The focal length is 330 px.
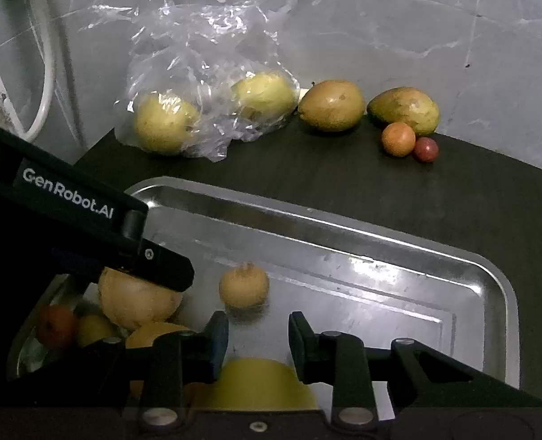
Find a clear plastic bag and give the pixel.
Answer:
[188, 66]

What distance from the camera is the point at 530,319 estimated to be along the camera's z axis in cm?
18.6

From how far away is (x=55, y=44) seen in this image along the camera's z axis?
37.7 cm

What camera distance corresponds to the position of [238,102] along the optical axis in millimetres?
294

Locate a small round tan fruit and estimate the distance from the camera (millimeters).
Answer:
(244,287), 180 millimeters

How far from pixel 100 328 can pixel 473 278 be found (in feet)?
0.82

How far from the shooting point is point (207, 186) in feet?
0.83

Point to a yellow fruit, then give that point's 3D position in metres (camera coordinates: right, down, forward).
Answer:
(259,383), at (-0.004, 0.061, 0.112)

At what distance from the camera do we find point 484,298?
0.640 ft

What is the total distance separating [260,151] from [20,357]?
26.4cm

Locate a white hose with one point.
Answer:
(49, 80)

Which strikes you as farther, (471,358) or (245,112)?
(245,112)

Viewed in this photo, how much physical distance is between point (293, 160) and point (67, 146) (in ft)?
1.66

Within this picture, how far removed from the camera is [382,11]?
26.6 cm

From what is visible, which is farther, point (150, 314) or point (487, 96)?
point (487, 96)

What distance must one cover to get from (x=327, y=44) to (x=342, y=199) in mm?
177

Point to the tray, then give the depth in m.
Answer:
[344, 232], 0.223 m

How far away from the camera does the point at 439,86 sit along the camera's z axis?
0.976 feet

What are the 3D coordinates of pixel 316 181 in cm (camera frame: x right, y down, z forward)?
(3.9, -3.3, 27.9)

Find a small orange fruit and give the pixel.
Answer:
[398,139]

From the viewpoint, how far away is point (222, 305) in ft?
0.67

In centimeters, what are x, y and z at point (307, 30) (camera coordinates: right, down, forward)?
(4.0, -20.2, 30.8)
